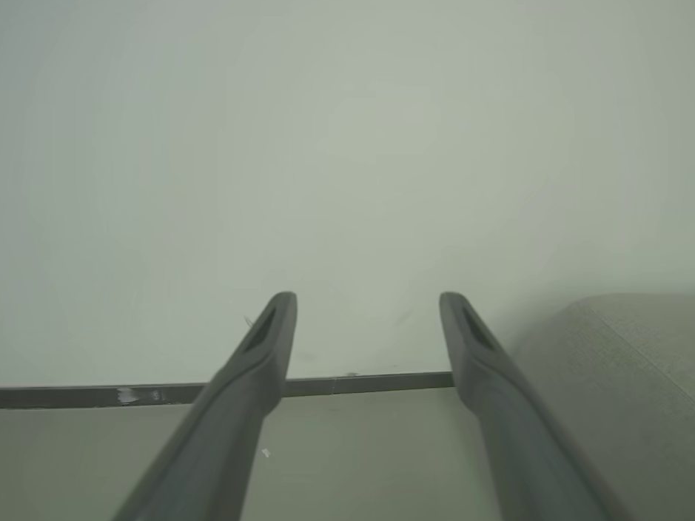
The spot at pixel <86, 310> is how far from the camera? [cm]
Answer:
52.1
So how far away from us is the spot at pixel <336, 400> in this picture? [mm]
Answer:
701
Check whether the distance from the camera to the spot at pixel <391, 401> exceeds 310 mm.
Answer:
Yep.
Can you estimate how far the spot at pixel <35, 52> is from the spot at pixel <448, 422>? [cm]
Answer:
80.0
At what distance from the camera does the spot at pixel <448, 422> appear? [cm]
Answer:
70.0
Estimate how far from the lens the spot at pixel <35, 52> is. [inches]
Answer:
13.9
